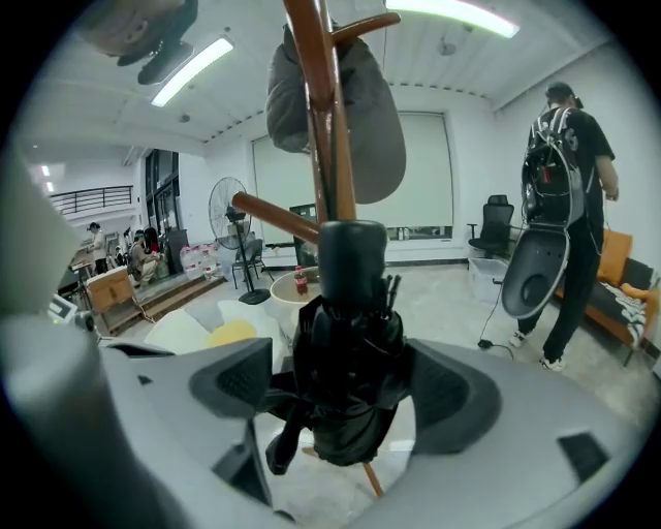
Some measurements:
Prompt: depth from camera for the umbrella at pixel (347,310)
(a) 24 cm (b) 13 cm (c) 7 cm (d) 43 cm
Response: (c) 7 cm

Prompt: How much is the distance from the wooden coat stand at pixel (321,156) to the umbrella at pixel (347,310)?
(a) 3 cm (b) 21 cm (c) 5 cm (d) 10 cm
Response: (d) 10 cm

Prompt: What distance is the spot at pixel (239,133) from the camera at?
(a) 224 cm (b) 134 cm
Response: (a) 224 cm

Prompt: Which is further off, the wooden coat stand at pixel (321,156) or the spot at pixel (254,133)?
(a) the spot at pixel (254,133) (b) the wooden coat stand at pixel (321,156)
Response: (a) the spot at pixel (254,133)

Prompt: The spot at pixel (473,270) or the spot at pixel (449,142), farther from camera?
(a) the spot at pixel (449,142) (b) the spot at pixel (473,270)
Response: (a) the spot at pixel (449,142)

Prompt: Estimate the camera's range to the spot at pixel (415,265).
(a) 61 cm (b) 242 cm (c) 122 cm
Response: (b) 242 cm

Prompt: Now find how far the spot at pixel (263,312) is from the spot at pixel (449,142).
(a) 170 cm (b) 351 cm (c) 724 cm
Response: (b) 351 cm

